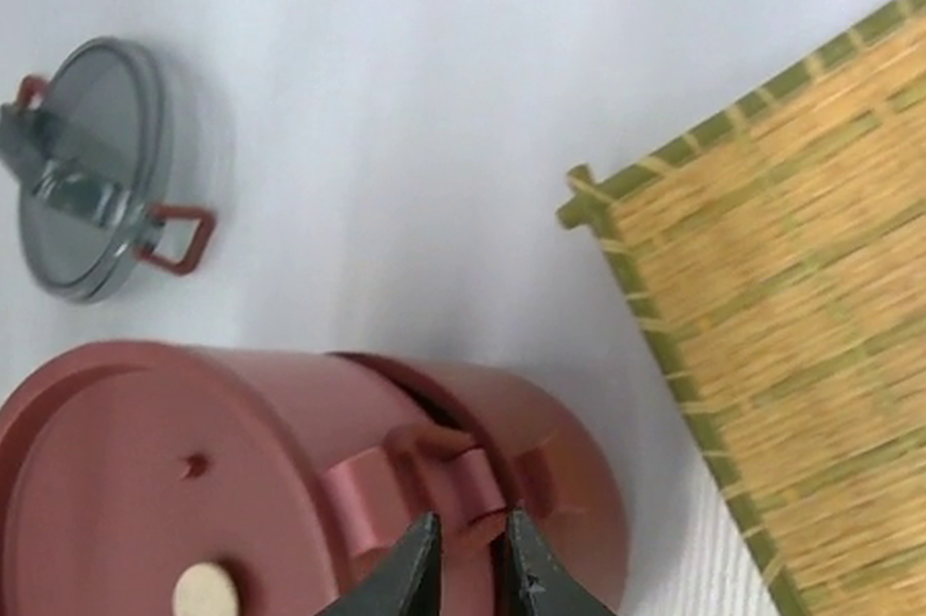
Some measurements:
[request] How far ahead along the tool axis is the lid near (x=81, y=140) from the TCP? I need it in mm.
[reply] The lid near (x=81, y=140): 314 millimeters.
[request] how far left or right do the fingers have to go to be in line with the lid near (x=81, y=140)
I need it in mm.
[reply] Estimate: 217 millimeters left.
